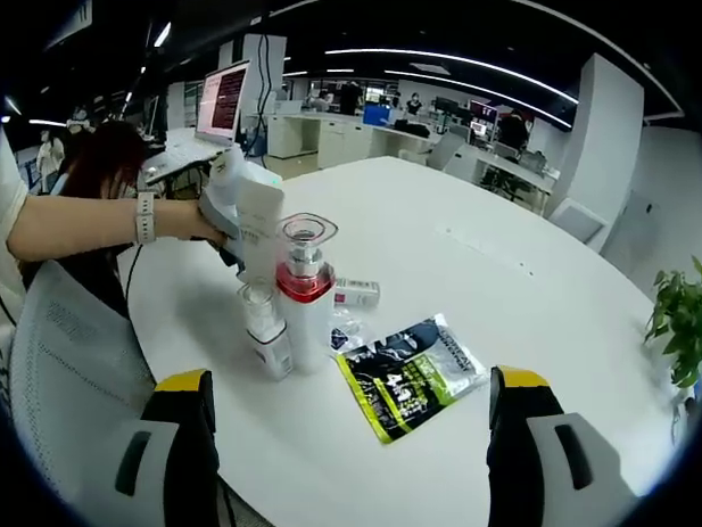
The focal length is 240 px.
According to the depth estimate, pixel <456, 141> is 68 in from the camera.
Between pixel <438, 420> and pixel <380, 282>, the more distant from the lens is pixel <380, 282>.
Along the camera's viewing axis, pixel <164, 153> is 20 in out.
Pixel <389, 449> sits 7 in from the camera.
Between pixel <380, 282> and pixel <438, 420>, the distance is 9 in.
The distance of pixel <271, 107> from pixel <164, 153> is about 125 in.
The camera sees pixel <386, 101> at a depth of 180 in.
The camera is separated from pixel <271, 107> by 115 in.
